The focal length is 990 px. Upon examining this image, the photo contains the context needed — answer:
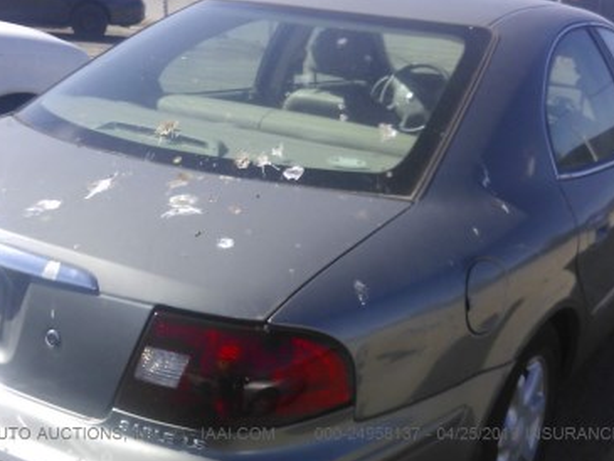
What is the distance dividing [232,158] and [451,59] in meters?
0.82

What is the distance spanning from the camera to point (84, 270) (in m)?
2.23

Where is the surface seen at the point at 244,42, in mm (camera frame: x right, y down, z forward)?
(-232, -700, 3703)

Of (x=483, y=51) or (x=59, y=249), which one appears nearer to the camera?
(x=59, y=249)

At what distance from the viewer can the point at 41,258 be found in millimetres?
2277

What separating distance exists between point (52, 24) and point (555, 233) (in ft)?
51.5

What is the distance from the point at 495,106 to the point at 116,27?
1797cm

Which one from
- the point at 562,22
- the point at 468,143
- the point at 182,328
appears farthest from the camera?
the point at 562,22

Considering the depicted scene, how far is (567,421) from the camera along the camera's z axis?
154 inches

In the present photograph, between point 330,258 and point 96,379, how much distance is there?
59 centimetres

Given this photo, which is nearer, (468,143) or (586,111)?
(468,143)

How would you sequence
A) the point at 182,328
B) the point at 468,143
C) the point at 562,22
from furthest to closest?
1. the point at 562,22
2. the point at 468,143
3. the point at 182,328

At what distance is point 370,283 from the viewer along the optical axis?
2.29m

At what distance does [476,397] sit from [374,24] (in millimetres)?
1372

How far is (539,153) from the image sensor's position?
120 inches

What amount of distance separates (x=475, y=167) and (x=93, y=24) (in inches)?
622

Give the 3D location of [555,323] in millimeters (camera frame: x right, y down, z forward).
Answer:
(800, 300, 3195)

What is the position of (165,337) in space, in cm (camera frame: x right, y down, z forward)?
(-30, 23, 214)

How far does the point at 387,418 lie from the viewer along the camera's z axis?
231cm

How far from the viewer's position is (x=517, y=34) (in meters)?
3.27

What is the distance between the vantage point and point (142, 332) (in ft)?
7.06

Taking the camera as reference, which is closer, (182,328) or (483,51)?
(182,328)

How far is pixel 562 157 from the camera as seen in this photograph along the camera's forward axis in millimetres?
3226
